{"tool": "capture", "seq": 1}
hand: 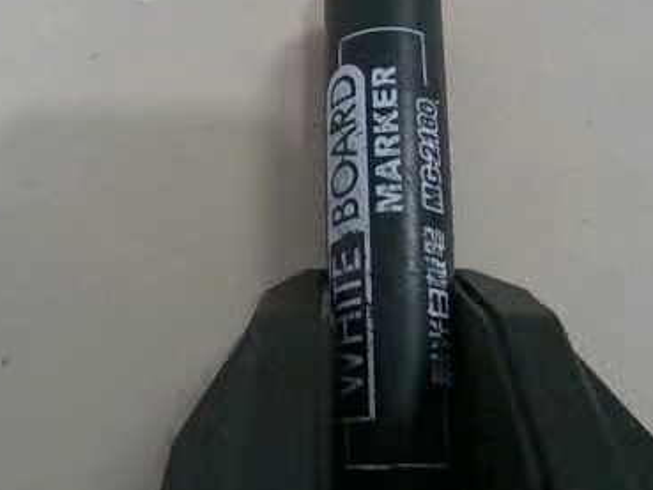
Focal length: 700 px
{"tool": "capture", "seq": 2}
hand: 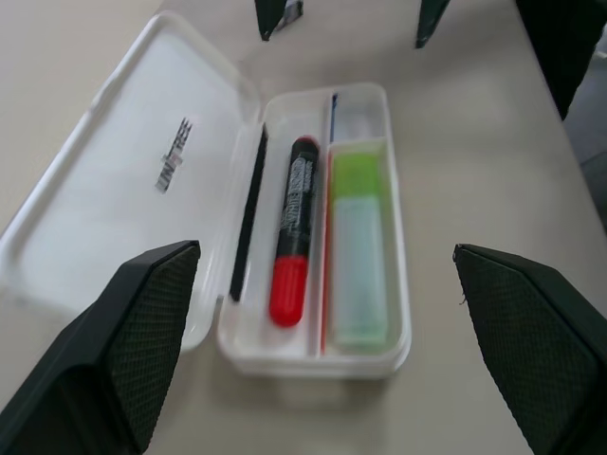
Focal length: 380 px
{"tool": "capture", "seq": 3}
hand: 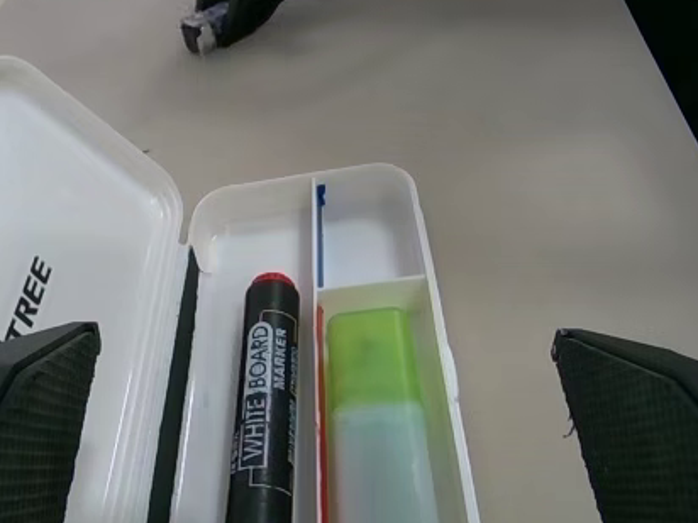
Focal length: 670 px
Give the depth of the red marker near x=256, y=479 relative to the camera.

177 mm

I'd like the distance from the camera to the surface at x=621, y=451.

86 mm

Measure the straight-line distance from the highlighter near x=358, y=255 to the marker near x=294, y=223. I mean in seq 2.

39 mm

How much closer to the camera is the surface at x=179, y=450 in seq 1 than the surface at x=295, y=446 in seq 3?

131 mm

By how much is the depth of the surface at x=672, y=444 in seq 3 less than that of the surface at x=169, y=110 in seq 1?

41 mm

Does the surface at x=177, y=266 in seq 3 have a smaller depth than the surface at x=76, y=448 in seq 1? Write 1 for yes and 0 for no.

0

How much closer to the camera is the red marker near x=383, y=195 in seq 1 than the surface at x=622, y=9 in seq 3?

260 mm

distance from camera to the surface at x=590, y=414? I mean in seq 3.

95 mm

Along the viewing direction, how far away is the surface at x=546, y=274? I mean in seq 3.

232 mm

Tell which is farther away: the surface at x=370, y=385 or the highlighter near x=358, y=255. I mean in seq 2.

The highlighter near x=358, y=255

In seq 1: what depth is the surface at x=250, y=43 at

120 mm

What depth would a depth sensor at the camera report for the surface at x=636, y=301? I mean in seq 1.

100 mm

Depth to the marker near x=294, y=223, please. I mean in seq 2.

205 mm

